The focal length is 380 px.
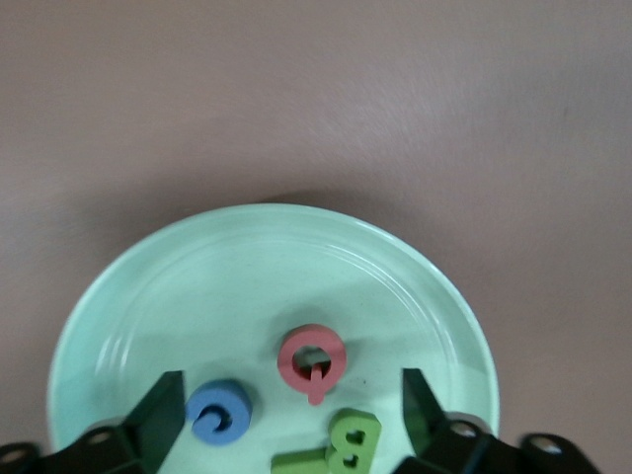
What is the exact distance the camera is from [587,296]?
0.615 feet

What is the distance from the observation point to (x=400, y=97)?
17.0 centimetres

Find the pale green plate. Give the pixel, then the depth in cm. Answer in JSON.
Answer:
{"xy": [248, 277], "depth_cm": 18.0}

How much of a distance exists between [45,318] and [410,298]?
17.8cm

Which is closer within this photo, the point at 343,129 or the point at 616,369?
the point at 343,129

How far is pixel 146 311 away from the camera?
0.180m

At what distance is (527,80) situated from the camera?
6.65 inches

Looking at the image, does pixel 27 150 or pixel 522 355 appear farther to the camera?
pixel 522 355

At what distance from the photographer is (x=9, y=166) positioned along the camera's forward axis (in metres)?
0.173

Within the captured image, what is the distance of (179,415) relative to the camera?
0.143 metres

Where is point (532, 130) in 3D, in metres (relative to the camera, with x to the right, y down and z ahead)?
(0.098, -0.049, 0.173)

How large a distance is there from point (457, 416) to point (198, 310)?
0.395 ft

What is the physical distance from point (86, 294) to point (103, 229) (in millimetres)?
35

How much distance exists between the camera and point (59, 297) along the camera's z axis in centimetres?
18.5

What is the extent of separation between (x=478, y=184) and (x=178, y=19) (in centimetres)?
15.2

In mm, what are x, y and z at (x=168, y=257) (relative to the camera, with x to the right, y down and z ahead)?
(-67, 8, 170)

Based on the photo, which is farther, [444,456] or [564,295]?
[564,295]

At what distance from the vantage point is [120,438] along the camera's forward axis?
0.104 meters
